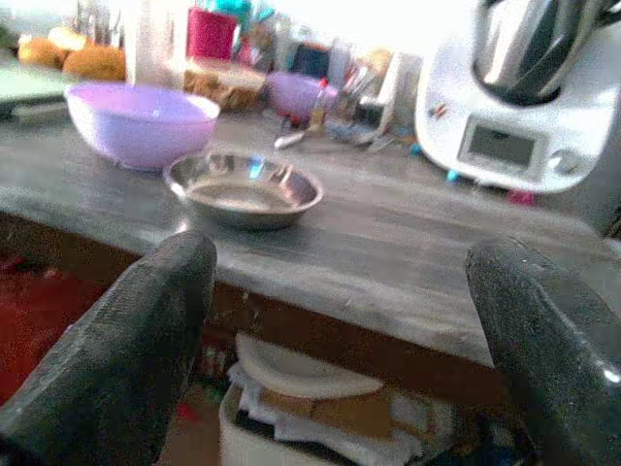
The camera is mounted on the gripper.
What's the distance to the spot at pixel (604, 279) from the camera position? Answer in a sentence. The spot at pixel (604, 279) is at a depth of 39.4 cm.
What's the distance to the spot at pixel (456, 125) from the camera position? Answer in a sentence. The spot at pixel (456, 125) is at a depth of 61.4 cm.
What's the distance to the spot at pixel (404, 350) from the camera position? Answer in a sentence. The spot at pixel (404, 350) is at a depth of 27.7 cm.
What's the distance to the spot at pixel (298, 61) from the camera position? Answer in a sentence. The spot at pixel (298, 61) is at a depth of 83.6 cm.
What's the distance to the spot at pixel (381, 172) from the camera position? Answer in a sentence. The spot at pixel (381, 172) is at a depth of 57.5 cm.
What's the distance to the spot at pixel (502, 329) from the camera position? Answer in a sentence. The spot at pixel (502, 329) is at a depth of 8.3 cm.
